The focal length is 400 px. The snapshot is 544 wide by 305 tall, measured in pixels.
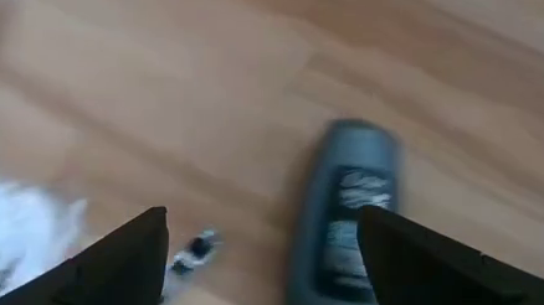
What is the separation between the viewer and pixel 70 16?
18.1 cm

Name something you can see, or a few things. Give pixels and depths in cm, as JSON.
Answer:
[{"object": "dark grey oval container", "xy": [345, 237], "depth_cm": 17.7}]

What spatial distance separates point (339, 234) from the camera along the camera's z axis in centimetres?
17.7

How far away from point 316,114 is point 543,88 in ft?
0.31

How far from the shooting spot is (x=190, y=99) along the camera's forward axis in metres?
0.18

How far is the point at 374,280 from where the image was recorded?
9.9 centimetres

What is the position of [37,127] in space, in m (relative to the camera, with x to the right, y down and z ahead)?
(-0.115, -0.013, 0.187)

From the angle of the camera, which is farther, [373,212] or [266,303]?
[266,303]

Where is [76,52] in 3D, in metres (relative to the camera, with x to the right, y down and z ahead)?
(-0.094, -0.048, 0.183)

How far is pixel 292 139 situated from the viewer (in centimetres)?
18.6

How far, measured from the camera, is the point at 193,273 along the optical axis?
193 millimetres

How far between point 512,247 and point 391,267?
12.7 cm

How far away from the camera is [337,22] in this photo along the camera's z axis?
180 mm

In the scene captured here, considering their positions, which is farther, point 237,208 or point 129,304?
point 237,208

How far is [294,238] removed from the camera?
0.19 meters

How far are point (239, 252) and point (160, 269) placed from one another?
0.326ft

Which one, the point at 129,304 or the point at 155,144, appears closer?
the point at 129,304

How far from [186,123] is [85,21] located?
2.70 inches
